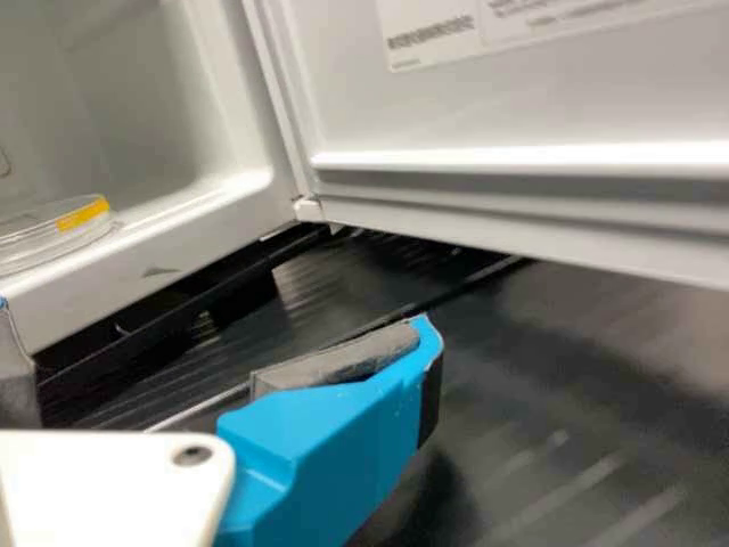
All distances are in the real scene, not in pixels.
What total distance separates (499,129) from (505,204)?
0.031m

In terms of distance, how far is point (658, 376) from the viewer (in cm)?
18.6

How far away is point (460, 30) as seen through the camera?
195mm

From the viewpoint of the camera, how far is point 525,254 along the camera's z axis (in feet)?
0.720

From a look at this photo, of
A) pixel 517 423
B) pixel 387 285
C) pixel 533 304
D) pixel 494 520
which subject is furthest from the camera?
pixel 387 285

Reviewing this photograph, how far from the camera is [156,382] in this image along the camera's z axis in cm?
28.5

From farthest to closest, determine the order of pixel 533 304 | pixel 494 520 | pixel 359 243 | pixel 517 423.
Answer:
pixel 359 243 > pixel 533 304 > pixel 517 423 > pixel 494 520

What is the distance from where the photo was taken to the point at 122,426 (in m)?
0.253

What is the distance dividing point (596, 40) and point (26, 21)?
1.690 ft

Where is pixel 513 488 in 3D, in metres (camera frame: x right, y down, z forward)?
(0.047, 0.068, 0.159)

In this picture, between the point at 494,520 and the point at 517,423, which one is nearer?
the point at 494,520

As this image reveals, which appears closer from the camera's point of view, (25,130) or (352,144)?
(352,144)

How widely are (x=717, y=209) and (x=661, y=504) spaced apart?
0.085 m

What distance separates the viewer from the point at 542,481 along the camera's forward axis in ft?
0.520

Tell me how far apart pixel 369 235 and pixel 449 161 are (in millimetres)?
198

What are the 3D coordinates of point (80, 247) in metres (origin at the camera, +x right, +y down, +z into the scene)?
(-0.158, -0.012, 0.291)

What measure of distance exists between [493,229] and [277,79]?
0.577ft

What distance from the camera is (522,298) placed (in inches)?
10.27

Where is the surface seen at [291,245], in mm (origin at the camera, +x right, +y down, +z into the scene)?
(-49, -17, 366)

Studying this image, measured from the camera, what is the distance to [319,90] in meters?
0.291

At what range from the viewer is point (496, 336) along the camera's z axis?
0.237 m

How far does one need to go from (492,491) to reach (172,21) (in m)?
0.356

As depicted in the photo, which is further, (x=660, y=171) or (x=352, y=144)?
(x=352, y=144)
